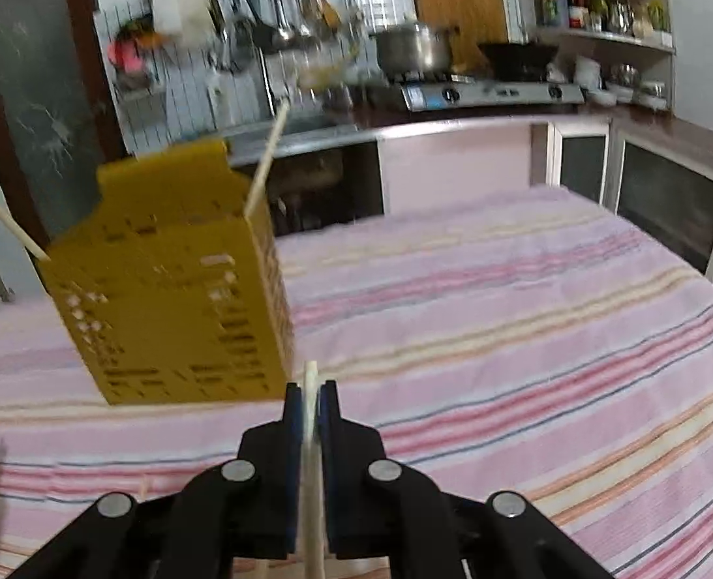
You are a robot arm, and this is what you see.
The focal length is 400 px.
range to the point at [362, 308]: 34 centimeters
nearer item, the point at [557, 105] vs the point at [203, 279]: the point at [203, 279]
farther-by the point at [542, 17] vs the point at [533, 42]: 27 centimeters
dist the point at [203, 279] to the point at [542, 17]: 191 centimeters
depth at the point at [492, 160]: 116 centimeters
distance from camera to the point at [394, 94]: 108 centimeters
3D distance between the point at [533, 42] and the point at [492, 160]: 48 centimeters
